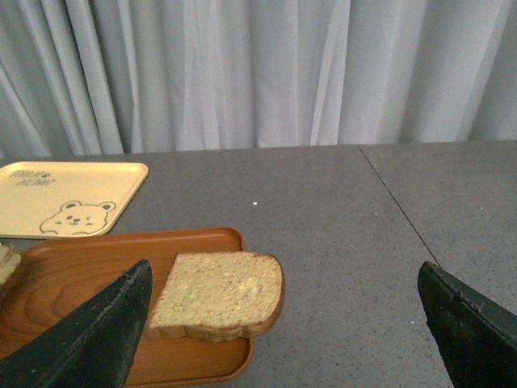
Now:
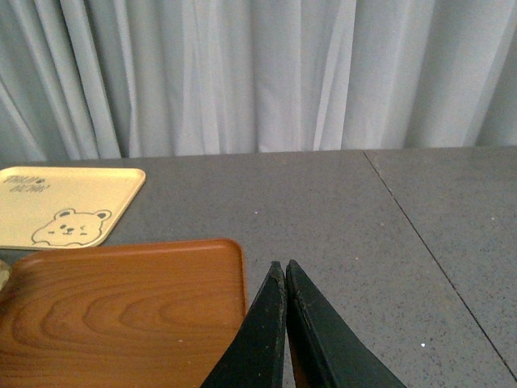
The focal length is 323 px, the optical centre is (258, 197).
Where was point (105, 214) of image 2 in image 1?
[110, 206]
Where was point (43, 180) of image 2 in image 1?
[48, 175]
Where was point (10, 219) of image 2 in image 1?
[18, 211]
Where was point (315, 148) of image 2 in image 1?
[312, 143]
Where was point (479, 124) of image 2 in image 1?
[470, 119]
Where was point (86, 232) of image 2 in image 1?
[91, 222]
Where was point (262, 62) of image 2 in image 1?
[261, 60]
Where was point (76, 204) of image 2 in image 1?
[81, 197]
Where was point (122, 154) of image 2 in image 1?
[124, 150]
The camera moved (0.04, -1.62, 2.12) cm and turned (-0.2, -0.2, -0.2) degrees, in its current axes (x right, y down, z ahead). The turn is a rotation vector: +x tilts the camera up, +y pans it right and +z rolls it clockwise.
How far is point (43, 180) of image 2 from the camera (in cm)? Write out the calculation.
Same point in image 1: (48, 175)
Lens distortion: small
Corrected for the turn = (48, 175) rotated by (0.2, 0.2, 0.2) degrees = (50, 173)
Disparity in x = 50 - 43 = 7 px, too small to triangulate
Depth by eye ≈ 61.6 cm
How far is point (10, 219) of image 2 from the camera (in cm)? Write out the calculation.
Same point in image 1: (18, 211)
Lens distortion: small
Corrected for the turn = (18, 211) rotated by (0.2, 0.2, 0.2) degrees = (20, 209)
Disparity in x = 20 - 10 = 10 px
Pixels from centre = 20 - 258 = -238 px
Depth = (focal length · move right - pixels from centre · move ahead) / disparity = (323 · 0.04 - (-238) · 2.12) / 10 = (12.92 - (-504.56)) / 10 = 517.48 / 10 = 51.7 cm
